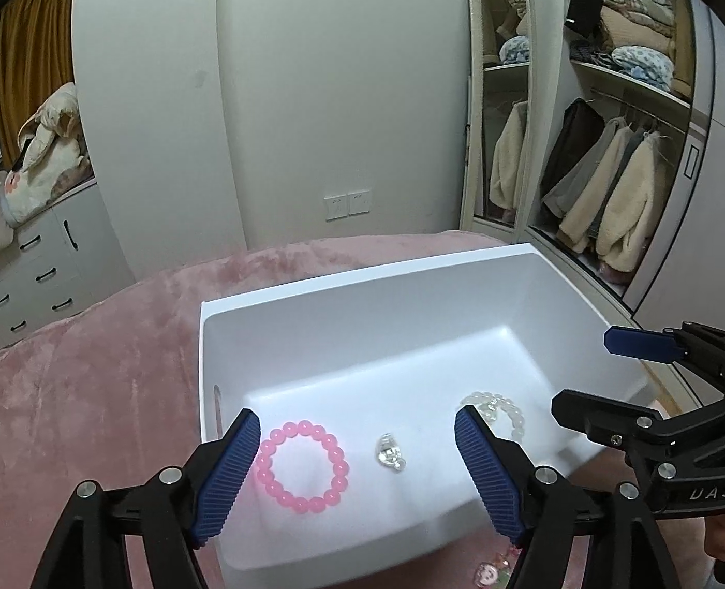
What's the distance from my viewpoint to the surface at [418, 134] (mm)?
1064 mm
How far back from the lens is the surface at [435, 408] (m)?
0.253 m
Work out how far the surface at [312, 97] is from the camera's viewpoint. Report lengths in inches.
33.3 in
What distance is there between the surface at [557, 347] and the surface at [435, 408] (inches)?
5.2 in
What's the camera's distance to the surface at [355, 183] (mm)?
1102 mm
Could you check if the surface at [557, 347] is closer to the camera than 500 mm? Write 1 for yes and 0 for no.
1
